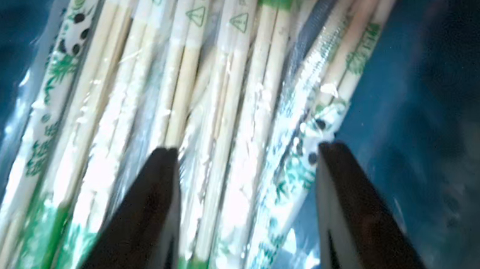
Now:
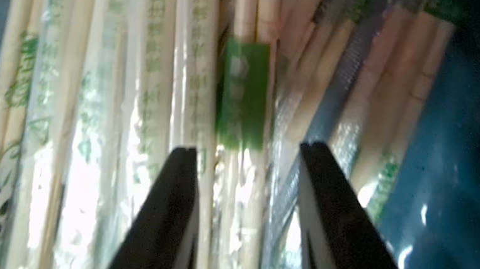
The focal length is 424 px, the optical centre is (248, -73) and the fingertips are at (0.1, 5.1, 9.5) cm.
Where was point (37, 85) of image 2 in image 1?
out of view
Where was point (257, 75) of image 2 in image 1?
out of view
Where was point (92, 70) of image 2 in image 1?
out of view
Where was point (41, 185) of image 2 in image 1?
[116, 15]
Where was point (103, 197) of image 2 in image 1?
[161, 29]
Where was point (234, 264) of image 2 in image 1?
[259, 80]
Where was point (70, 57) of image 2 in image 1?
out of view
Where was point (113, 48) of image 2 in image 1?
out of view
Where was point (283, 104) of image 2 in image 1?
out of view
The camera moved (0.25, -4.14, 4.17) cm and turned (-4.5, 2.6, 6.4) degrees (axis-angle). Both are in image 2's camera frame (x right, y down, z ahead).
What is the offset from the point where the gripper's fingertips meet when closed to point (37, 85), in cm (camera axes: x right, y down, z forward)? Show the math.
Same point in image 1: out of view, so can't triangulate
Estimated depth ≈ 11.2 cm
Right of the camera ≈ -5.6 cm
Down from the camera ≈ 3.9 cm
Offset = (right, down, depth) - fingertips = (-5.6, 3.9, 11.2) - (0.1, 5.1, 9.5) = (-5.7, -1.2, 1.7) cm
Between the fingers? no
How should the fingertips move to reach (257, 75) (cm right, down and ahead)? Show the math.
Same point in image 1: out of view, so can't triangulate
Estimated depth ≈ 11.0 cm
Right of the camera ≈ 0.2 cm
Down from the camera ≈ 3.6 cm
Offset = (right, down, depth) - fingertips = (0.2, 3.6, 11.0) - (0.1, 5.1, 9.5) = (0.1, -1.5, 1.5) cm
Between the fingers? no
